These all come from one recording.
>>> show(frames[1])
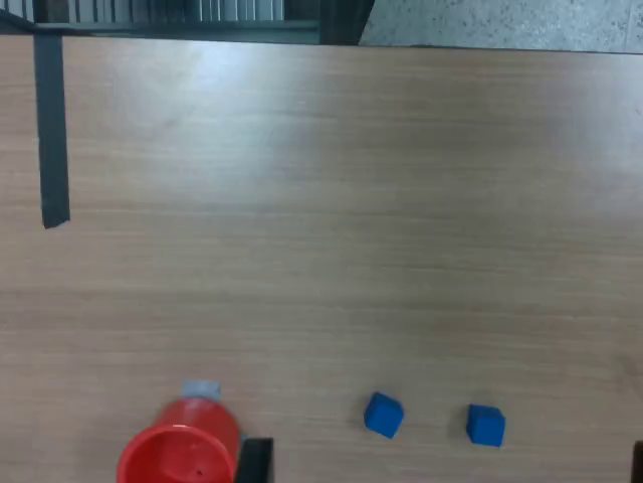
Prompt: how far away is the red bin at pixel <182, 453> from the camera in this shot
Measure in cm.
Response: I'd say 55.2 centimeters.

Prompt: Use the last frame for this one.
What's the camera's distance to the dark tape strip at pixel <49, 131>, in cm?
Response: Roughly 51.3 centimeters.

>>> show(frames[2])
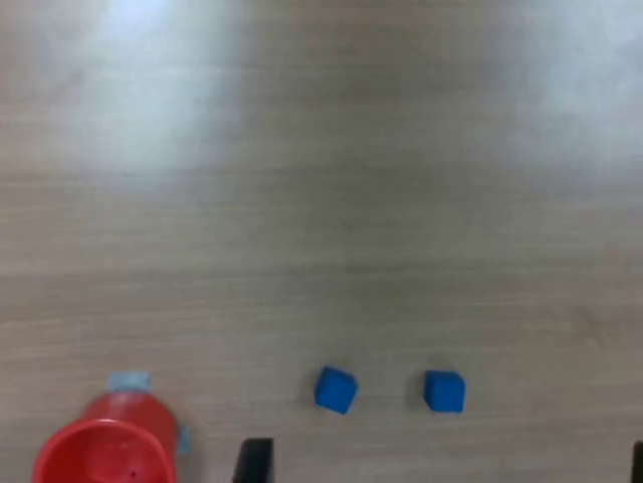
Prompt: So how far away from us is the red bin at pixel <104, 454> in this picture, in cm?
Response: 48.8 centimeters from the camera.

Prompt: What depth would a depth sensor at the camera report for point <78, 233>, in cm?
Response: Maybe 46.9 centimeters.

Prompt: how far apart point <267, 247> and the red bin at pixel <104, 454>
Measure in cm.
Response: It comes to 20.7 centimeters.

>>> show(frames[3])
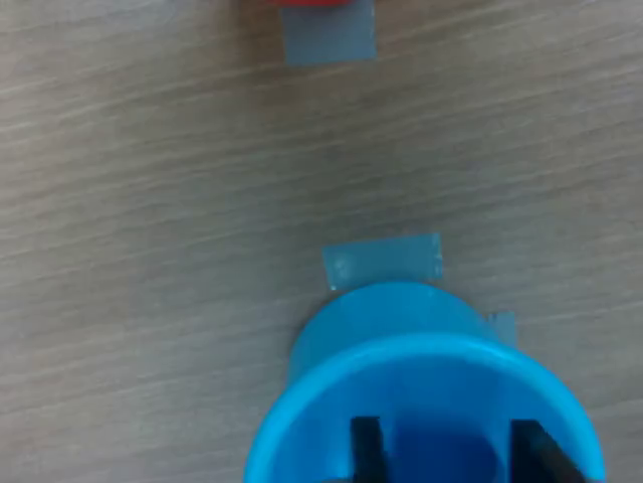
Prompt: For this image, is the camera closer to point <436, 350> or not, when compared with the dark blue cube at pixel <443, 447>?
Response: yep

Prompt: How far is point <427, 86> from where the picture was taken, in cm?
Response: About 21.5 centimeters from the camera.

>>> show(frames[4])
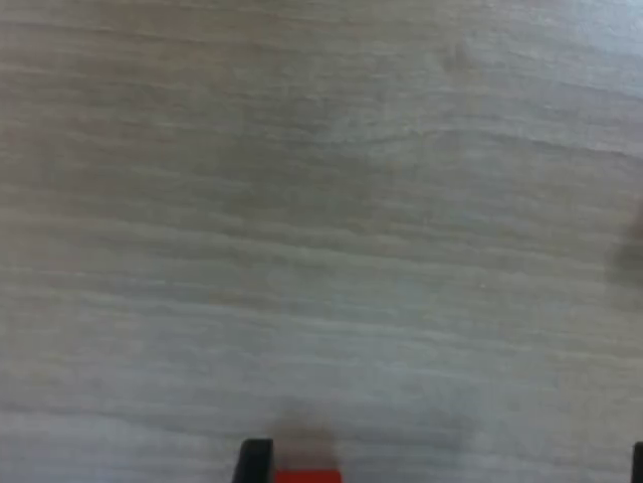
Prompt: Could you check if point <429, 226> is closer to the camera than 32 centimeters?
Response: yep

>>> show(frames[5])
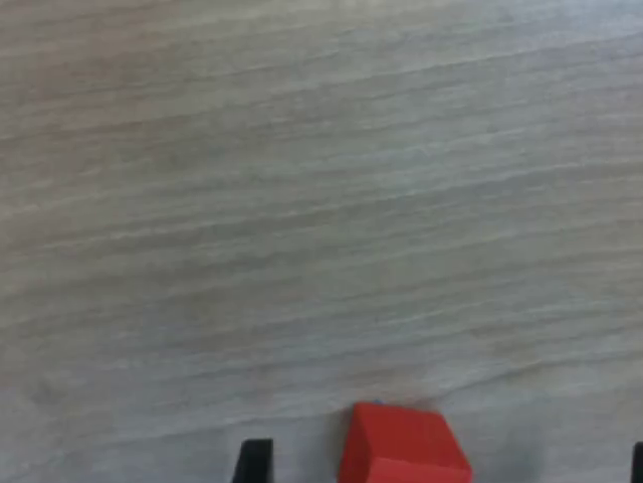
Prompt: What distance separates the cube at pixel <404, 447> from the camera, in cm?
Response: Approximately 14.9 centimeters.

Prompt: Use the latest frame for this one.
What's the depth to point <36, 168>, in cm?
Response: Somewhere near 14.6 centimeters.

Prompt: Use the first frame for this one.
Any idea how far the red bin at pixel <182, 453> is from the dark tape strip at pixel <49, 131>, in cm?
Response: Just about 30.0 centimeters.

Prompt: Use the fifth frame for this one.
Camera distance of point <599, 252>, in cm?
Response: The depth is 16.3 centimeters.

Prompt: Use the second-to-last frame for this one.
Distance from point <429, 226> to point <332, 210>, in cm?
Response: approx 2.8 centimeters

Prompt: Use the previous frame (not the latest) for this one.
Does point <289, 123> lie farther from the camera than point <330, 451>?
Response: nope

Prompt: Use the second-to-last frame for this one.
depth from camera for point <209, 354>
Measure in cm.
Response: Its depth is about 17.8 centimeters.

